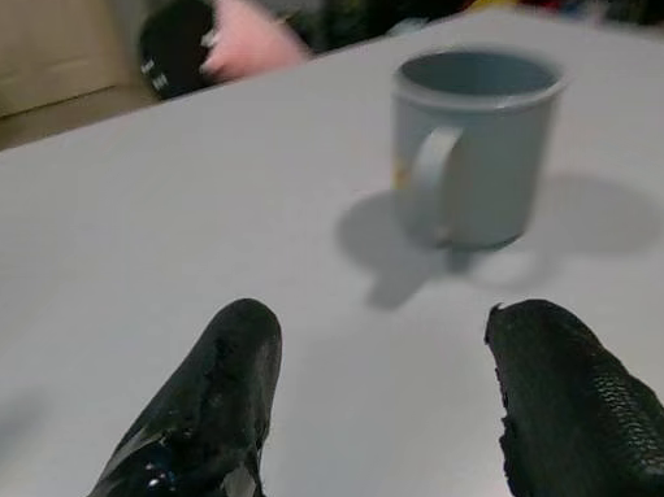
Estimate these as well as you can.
Could you estimate how far the mug located at <468, 142> is from the camera? In cm, please. Answer: 23.1
Could you estimate how far the spot at <404, 91> is from the camera? In cm, please. Answer: 24.1
Could you estimate how far the spot at <254, 471> is from the camera? In cm, please. Answer: 7.2
